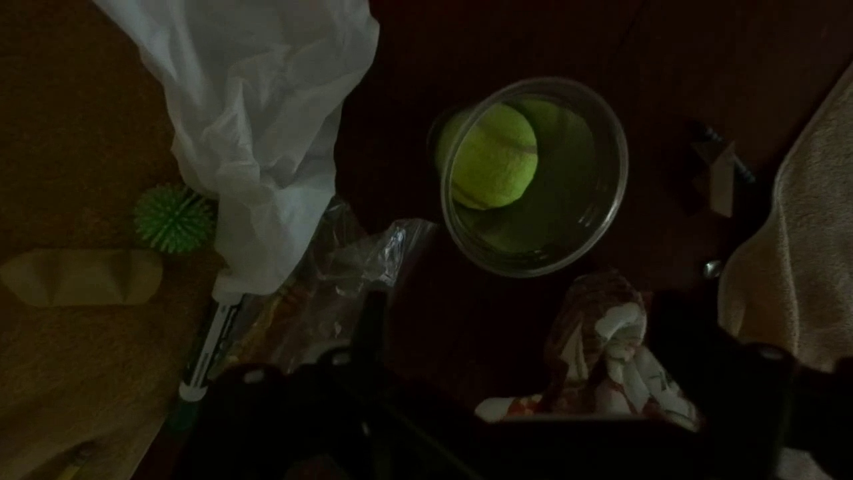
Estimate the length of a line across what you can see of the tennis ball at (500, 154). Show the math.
Physical size ≈ 5.0 cm
Edges: (450, 164), (537, 148)
Size in pixels = sqrt((537 - 450)^2 + (164 - 148)^2) = 88 px
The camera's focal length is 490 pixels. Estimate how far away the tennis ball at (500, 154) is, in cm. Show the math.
Distance from the camera = focal length * physical size / size in pixels = 490 * 5.0 / 88 = 27.8 cm
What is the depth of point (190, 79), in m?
0.22
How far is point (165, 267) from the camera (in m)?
0.28
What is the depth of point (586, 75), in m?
0.33
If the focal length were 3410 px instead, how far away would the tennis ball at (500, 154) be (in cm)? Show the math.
Distance from the camera = focal length * physical size / size in pixels = 3410 * 5.0 / 88 = 193.8 cm
